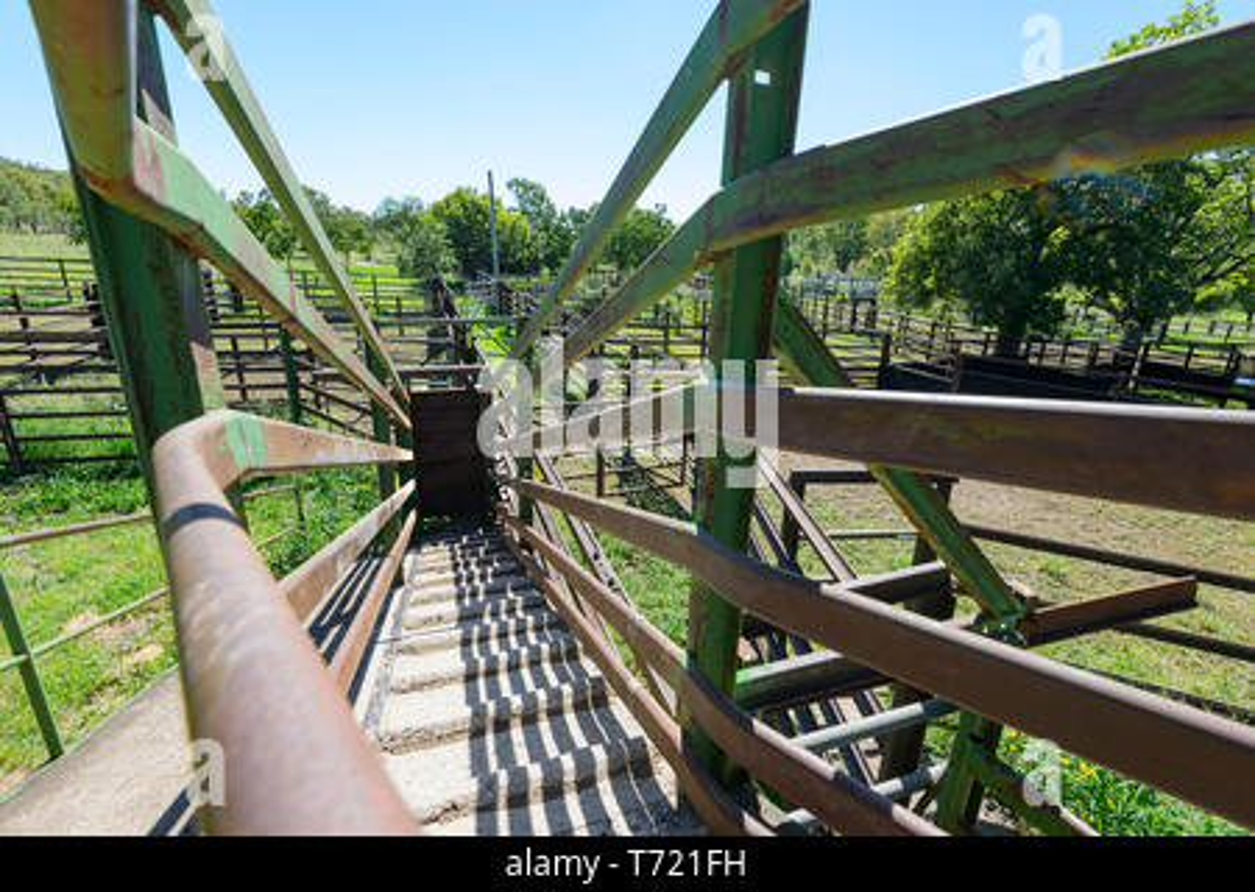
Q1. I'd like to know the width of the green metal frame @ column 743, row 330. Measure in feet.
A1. 0.4

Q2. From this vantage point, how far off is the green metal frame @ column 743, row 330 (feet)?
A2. 4.5

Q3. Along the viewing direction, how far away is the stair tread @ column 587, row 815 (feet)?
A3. 6.2

